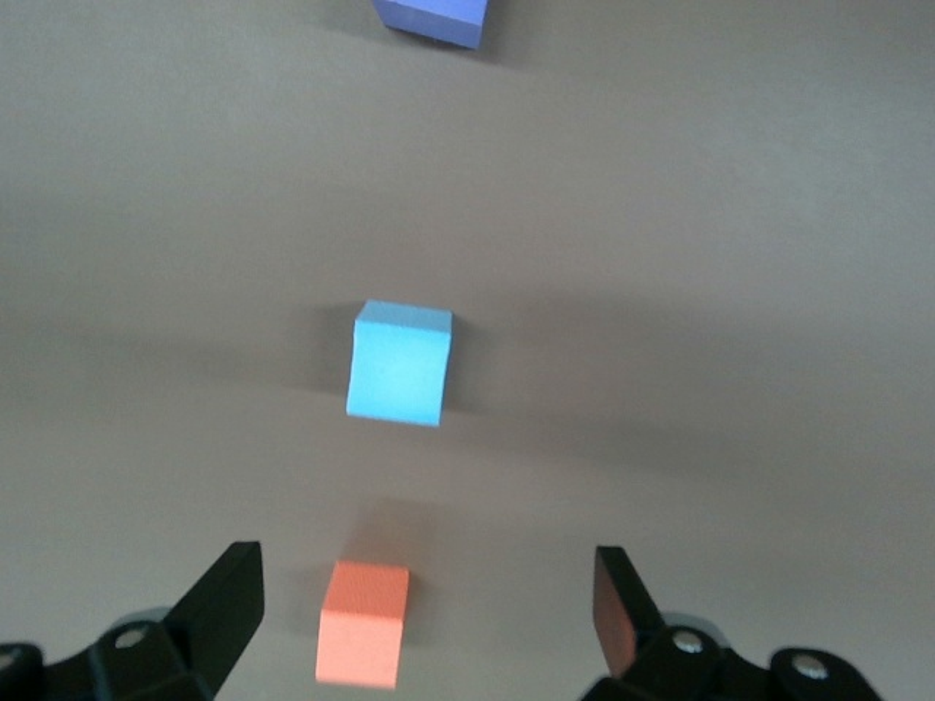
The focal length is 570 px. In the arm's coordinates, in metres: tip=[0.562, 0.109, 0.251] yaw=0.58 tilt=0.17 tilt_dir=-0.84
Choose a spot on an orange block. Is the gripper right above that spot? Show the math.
Orange block: pixel (365, 599)
Where the gripper would land: (441, 361)
Gap right in the picture ≈ -0.064 m
Gap up in the picture ≈ -0.197 m
Picture right, in the arm's axes = (cos(yaw), sin(yaw)) = (cos(0.58), sin(0.58)) = (0.836, 0.548)
Picture up, in the arm's axes = (-sin(yaw), cos(yaw)) = (-0.548, 0.836)
Move = gap right * picture right + gap up * picture up = -0.064 * (0.836, 0.548) + (-0.197) * (-0.548, 0.836) = (0.054, -0.200) m
New position = tip + move = (0.562, 0.109) + (0.054, -0.200) = (0.616, -0.091) m
Length of the move = sqrt(0.054^2 + (-0.200)^2) = 0.207 m
Lined up (within 0.02 m)? 0.207 >= 0.02, so no
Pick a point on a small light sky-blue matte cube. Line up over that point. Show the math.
Small light sky-blue matte cube: pixel (401, 339)
Where the gripper would land: (441, 361)
Gap right in the picture ≈ -0.024 m
Gap up in the picture ≈ 0.015 m
Picture right, in the arm's axes = (cos(yaw), sin(yaw)) = (cos(0.58), sin(0.58)) = (0.836, 0.548)
Picture up, in the arm's axes = (-sin(yaw), cos(yaw)) = (-0.548, 0.836)
Move = gap right * picture right + gap up * picture up = -0.024 * (0.836, 0.548) + 0.015 * (-0.548, 0.836) = (-0.028, -0.001) m
New position = tip + move = (0.562, 0.109) + (-0.028, -0.001) = (0.534, 0.108) m
Length of the move = sqrt((-0.028)^2 + (-0.001)^2) = 0.028 m
Lined up before moving (within 0.02 m)? 0.028 >= 0.02, so no
